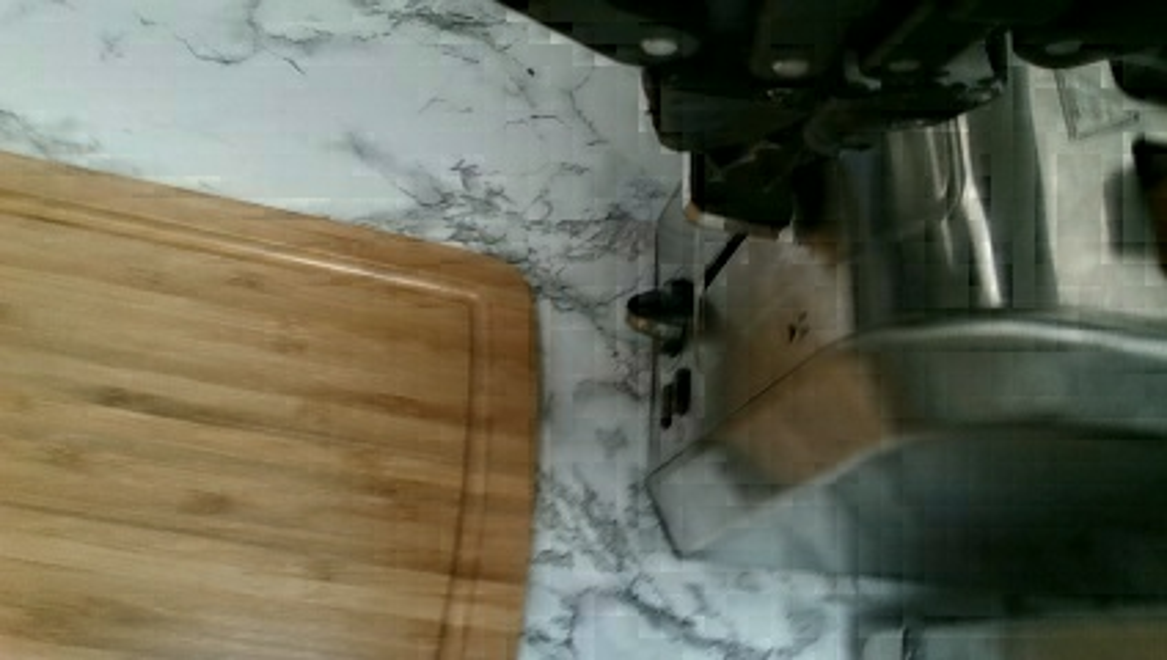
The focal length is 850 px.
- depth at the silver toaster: 181 mm
